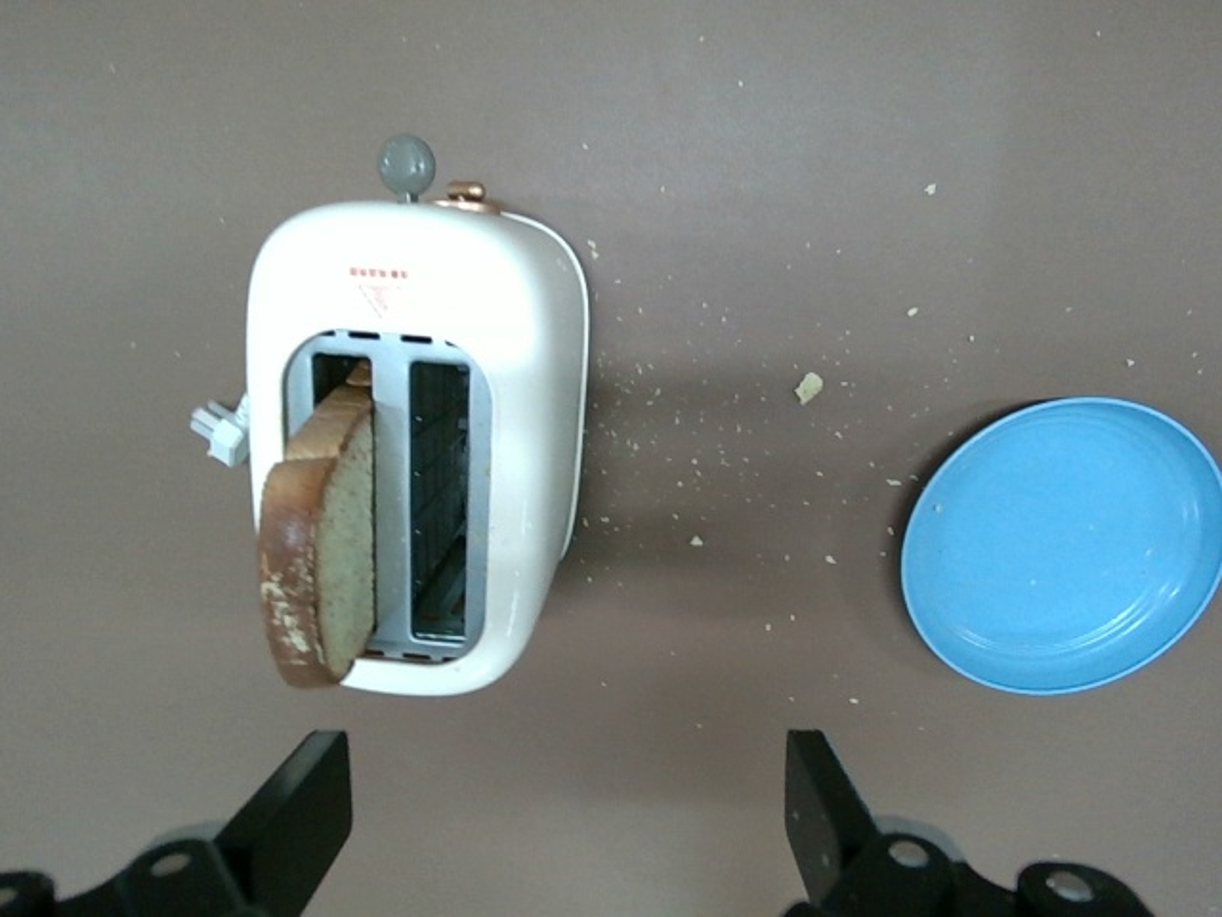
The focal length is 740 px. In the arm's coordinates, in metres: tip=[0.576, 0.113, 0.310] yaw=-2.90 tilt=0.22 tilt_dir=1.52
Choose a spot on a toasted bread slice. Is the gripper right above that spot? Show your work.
Toasted bread slice: at (316, 516)
Going straight down, the gripper lands at: (632, 413)
Error right in the picture: about -0.099 m
Error up in the picture: about 0.018 m (measured parallel to the ground, though from here the point appears below the landing spot)
Picture right, in the arm's axes = (cos(yaw), sin(yaw)) = (cos(-2.90), sin(-2.90)) = (-0.971, -0.239)
Picture up, in the arm's axes = (-sin(yaw), cos(yaw)) = (0.239, -0.971)
Move = error right * picture right + error up * picture up = -0.099 * (-0.971, -0.239) + 0.018 * (0.239, -0.971) = (0.100, 0.006) m
Target = tip + move = (0.576, 0.113) + (0.100, 0.006) = (0.676, 0.119) m
Length of the move = sqrt(0.100^2 + 0.006^2) = 0.100 m
Lined up (within 0.02 m)? 0.100 >= 0.02, so no
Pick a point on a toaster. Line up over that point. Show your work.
Toaster: at (451, 295)
Going straight down, the gripper lands at: (632, 413)
Error right in the picture: about -0.063 m
Error up in the picture: about 0.088 m
Picture right, in the arm's axes = (cos(yaw), sin(yaw)) = (cos(-2.90), sin(-2.90)) = (-0.971, -0.239)
Picture up, in the arm's axes = (-sin(yaw), cos(yaw)) = (0.239, -0.971)
Move = error right * picture right + error up * picture up = -0.063 * (-0.971, -0.239) + 0.088 * (0.239, -0.971) = (0.082, -0.070) m
Target = tip + move = (0.576, 0.113) + (0.082, -0.070) = (0.658, 0.043) m
Length of the move = sqrt(0.082^2 + (-0.070)^2) = 0.108 m
Lined up already (within 0.02 m)? 0.108 >= 0.02, so no
